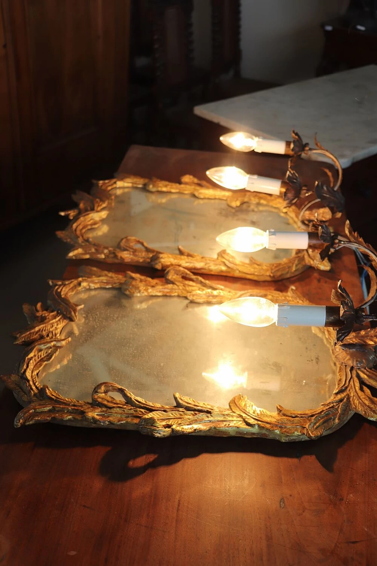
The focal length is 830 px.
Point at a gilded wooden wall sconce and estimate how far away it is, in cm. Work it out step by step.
Location: (193, 197)
Edge pixels: (64, 213), (326, 258)
Size in the image = sqrt((326 - 64)**2 + (258 - 213)**2) = 266 px
True size ~ 43.9 cm
Distance from the camera = focal length * true size / size in the image = 830 * 43.9 / 266 = 137.0 cm
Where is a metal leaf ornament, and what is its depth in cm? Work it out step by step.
Location: (346, 312)
Edge pixels: (341, 281), (349, 334)
Size in the image = sqrt((349 - 341)**2 + (334 - 281)**2) = 54 px
True size ~ 6.4 cm
Distance from the camera = focal length * true size / size in the image = 830 * 6.4 / 54 = 98.4 cm
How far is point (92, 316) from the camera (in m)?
1.161
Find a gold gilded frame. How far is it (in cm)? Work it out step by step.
Location: (185, 258)
Edge pixels: (61, 213), (328, 261)
Size in the image = sqrt((328 - 61)**2 + (261 - 213)**2) = 271 px
True size ~ 42.4 cm
Distance from the camera = focal length * true size / size in the image = 830 * 42.4 / 271 = 129.9 cm
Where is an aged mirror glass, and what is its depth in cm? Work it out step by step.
Location: (188, 355)
Edge pixels: (62, 337), (335, 370)
Size in the image = sqrt((335 - 62)**2 + (370 - 337)**2) = 275 px
True size ~ 36.4 cm
Distance from the camera = focal length * true size / size in the image = 830 * 36.4 / 275 = 109.9 cm
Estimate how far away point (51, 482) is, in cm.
94.9
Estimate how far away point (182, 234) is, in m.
1.351
